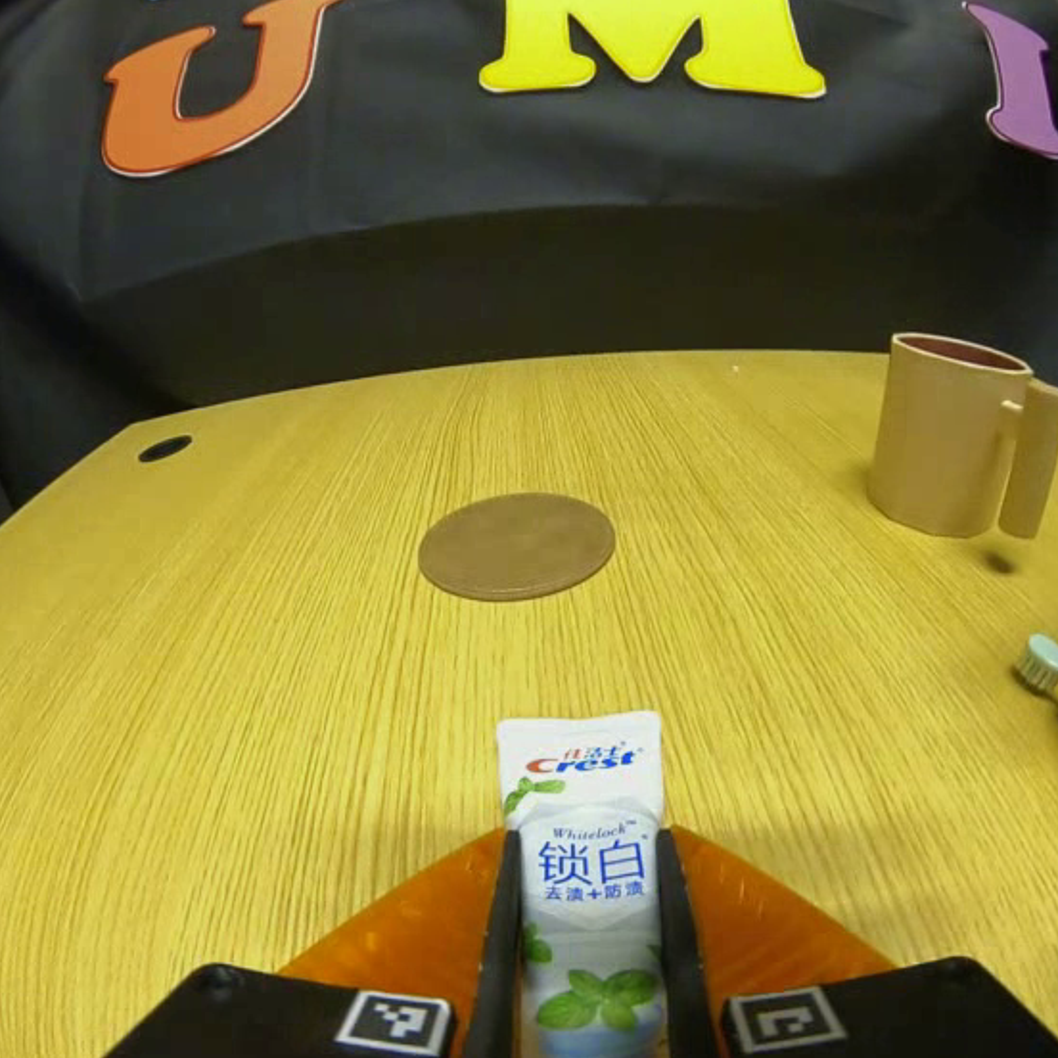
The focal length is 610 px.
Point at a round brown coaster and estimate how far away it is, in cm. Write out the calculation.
Position in the image: (528, 543)
Edge pixels: (418, 559), (614, 534)
Size in pixels = √((614 − 418)² + (559 − 534)²) = 198 px
True size ≈ 9.3 cm
Distance = focal length × true size ÷ size in pixels = 610 × 9.3 ÷ 198 = 28.7 cm
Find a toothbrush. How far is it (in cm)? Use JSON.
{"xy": [1047, 671], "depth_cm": 18.6}
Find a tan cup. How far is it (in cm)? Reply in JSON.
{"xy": [970, 413], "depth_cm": 22.5}
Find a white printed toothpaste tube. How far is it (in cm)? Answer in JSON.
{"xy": [577, 763], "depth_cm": 14.8}
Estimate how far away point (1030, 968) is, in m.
0.11
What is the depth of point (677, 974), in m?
0.09
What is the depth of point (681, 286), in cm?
54.1
